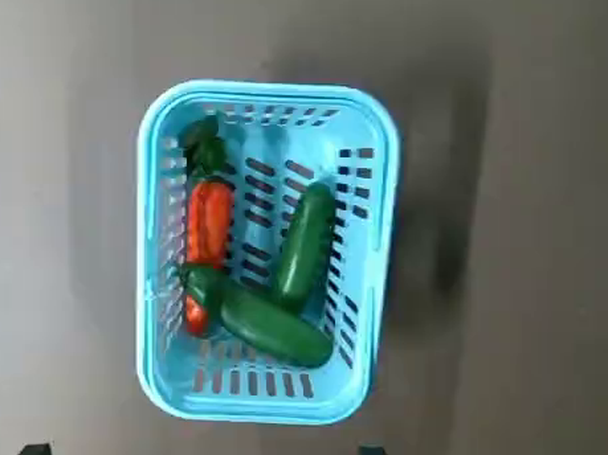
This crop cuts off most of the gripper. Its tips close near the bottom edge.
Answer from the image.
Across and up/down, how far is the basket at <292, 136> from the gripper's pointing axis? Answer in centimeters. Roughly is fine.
7 centimeters right, 15 centimeters up
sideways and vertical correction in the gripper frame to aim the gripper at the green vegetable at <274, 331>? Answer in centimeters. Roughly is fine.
4 centimeters right, 4 centimeters down
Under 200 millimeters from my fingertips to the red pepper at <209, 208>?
No
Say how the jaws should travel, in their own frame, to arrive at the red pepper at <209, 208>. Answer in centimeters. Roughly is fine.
2 centimeters left, 7 centimeters up, 37 centimeters forward
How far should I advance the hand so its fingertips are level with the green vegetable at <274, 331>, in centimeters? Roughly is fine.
Approx. 34 centimeters
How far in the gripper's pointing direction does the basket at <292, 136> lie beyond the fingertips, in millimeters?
Approx. 399 millimeters
